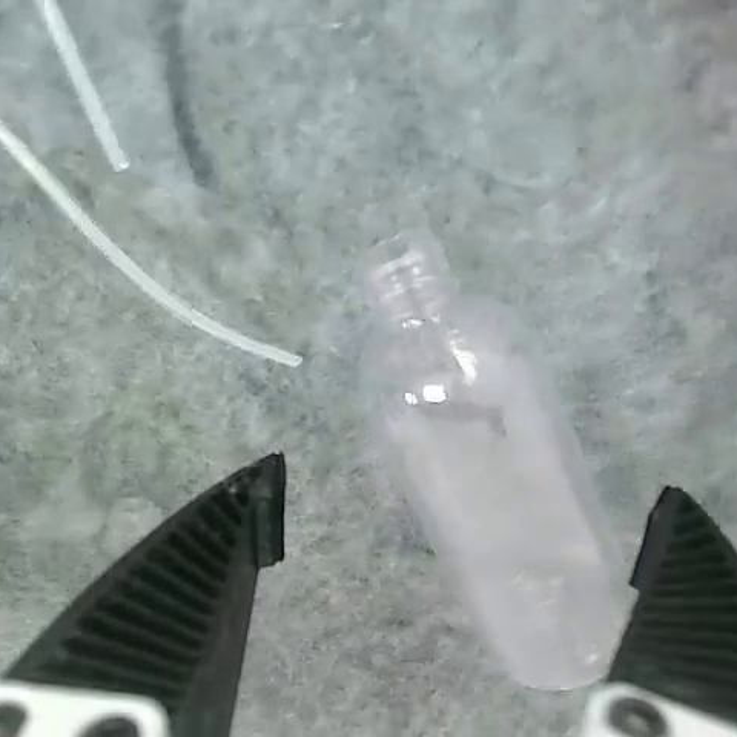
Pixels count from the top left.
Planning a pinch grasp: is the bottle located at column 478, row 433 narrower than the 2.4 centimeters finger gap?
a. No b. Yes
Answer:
a
